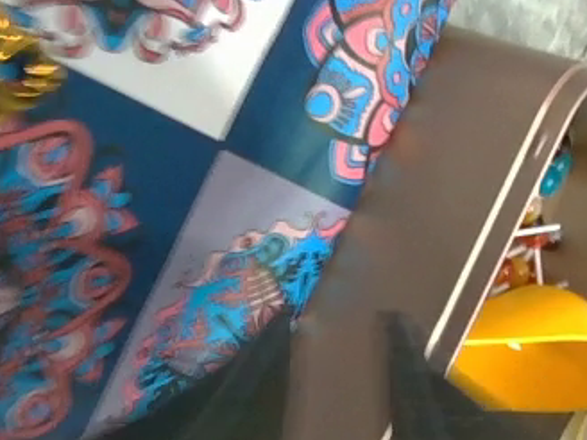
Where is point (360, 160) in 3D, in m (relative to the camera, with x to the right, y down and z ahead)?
(0.021, -0.018, 0.214)

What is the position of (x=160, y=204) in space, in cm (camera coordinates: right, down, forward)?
(-3.2, -0.4, 17.4)

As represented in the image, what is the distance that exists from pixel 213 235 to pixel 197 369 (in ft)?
0.135

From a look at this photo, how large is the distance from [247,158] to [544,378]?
166 millimetres

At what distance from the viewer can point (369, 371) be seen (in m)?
0.210

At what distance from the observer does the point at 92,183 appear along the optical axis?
158 millimetres

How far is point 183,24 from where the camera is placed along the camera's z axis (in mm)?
158

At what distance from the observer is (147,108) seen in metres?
0.160

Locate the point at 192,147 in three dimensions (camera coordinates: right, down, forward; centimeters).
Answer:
(-2.4, -1.7, 17.4)

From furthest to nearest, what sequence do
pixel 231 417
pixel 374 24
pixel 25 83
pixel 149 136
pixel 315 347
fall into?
1. pixel 315 347
2. pixel 374 24
3. pixel 149 136
4. pixel 25 83
5. pixel 231 417

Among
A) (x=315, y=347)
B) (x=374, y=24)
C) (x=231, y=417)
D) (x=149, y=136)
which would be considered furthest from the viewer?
(x=315, y=347)

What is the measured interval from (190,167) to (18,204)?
1.68 inches

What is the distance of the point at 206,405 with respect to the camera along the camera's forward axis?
3.58 inches

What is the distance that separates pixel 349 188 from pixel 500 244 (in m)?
0.049

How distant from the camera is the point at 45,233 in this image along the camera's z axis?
154mm

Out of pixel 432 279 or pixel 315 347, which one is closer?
pixel 432 279

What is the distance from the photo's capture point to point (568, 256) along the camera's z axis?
1.167ft

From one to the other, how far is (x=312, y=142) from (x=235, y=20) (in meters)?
0.045

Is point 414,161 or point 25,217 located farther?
point 414,161

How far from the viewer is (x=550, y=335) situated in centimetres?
25.1

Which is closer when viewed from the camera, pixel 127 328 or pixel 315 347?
pixel 127 328

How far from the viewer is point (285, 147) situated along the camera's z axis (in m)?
0.195

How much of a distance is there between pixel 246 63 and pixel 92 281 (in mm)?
64
